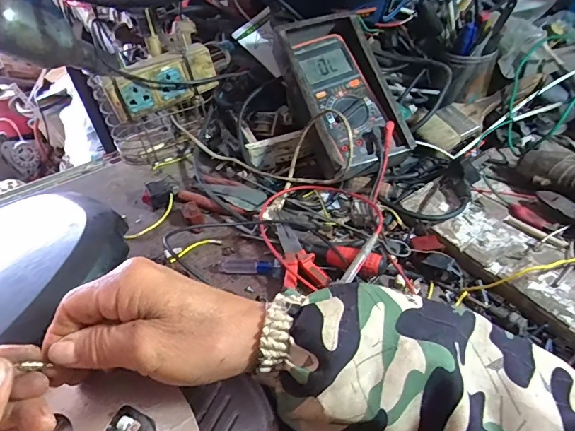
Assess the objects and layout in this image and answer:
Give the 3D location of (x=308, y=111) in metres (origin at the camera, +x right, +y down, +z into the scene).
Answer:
(0.025, -0.128, 0.504)

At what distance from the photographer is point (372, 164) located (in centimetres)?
49.1

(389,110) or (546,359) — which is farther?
(389,110)

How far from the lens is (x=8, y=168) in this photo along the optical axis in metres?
2.039

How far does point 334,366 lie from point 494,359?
103 mm

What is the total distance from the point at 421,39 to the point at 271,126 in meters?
0.394

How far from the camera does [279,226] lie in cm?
45.2

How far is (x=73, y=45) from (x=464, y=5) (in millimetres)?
611

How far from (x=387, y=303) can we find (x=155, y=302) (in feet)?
0.446

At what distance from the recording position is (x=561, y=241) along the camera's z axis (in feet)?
1.374

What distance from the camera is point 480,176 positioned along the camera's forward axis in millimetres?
485

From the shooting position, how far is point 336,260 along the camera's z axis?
421mm

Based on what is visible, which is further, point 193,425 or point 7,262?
point 7,262

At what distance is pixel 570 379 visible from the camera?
0.247 metres

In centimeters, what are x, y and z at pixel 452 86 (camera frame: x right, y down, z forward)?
(26.3, -20.6, 64.9)

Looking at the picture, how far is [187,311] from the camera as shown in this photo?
0.230 meters

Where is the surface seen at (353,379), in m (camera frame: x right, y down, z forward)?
(0.036, 0.090, 0.224)

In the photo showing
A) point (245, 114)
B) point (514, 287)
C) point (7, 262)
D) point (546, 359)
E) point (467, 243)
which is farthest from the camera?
point (245, 114)

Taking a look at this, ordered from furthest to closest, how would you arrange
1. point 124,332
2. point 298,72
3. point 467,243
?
point 298,72 → point 467,243 → point 124,332

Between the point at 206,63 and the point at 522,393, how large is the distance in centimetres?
47.7

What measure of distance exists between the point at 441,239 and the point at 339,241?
4.31 inches

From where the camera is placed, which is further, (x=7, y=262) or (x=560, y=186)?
(x=560, y=186)

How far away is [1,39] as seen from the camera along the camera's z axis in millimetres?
390
